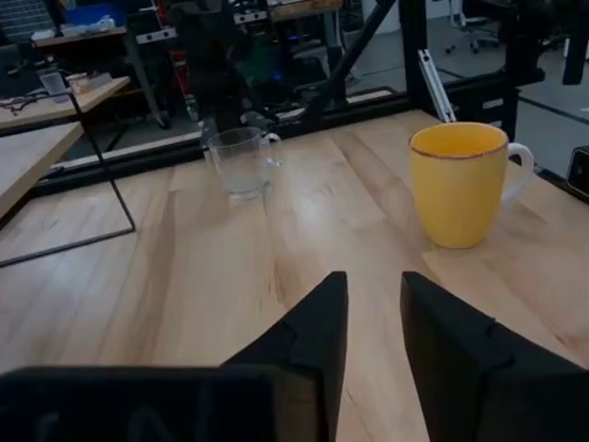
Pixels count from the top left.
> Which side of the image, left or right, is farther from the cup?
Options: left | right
left
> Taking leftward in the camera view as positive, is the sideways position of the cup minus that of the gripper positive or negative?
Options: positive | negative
negative
